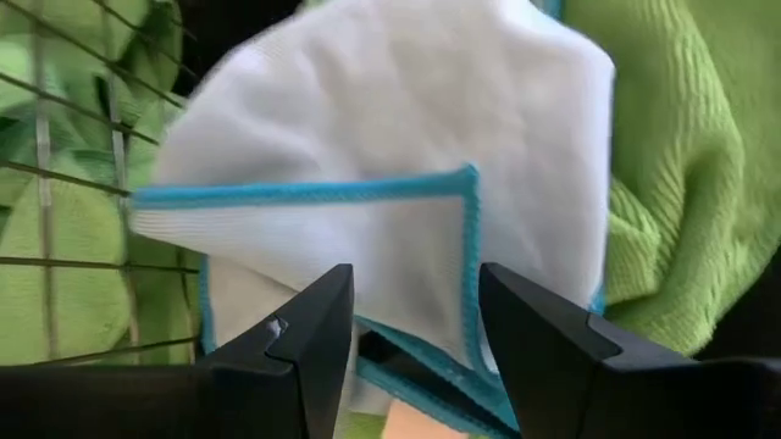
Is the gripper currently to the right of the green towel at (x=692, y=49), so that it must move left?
No.
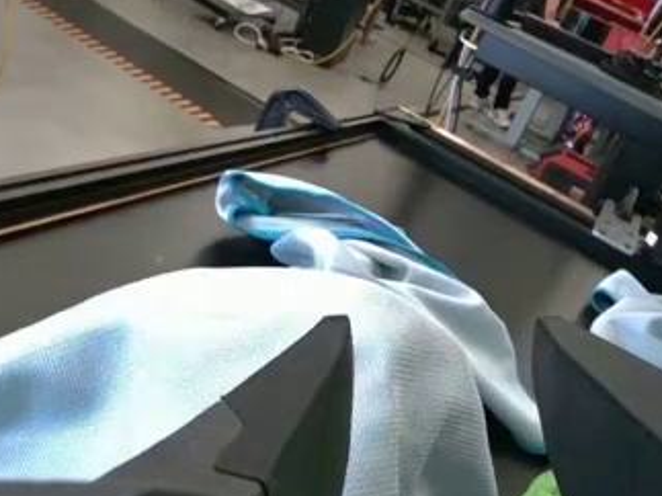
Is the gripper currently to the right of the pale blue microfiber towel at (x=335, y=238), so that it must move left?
Yes.
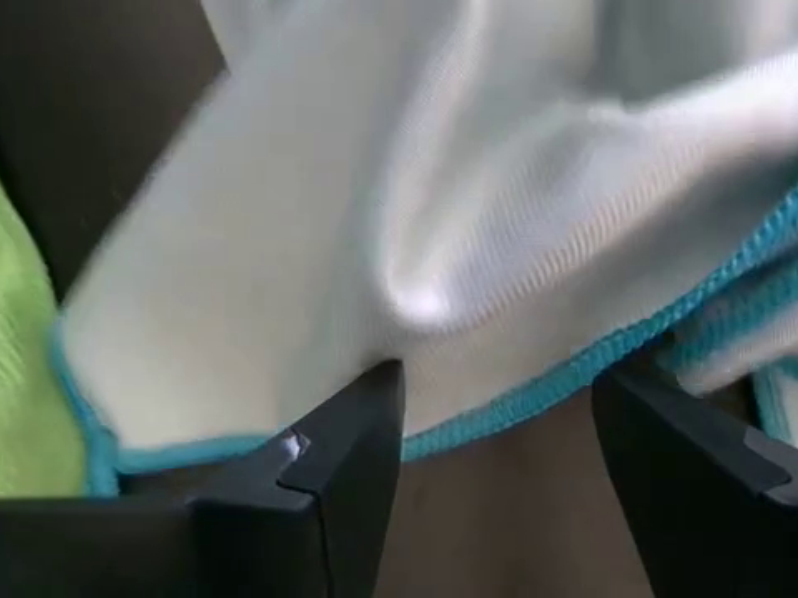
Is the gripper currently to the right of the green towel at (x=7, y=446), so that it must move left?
Yes.
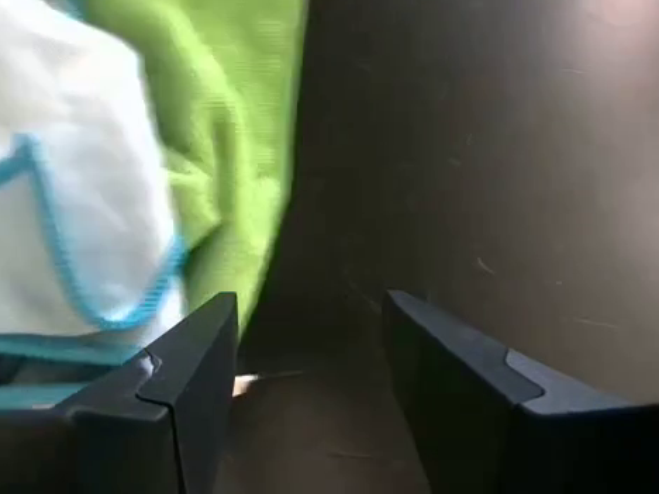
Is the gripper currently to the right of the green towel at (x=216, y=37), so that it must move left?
Yes.
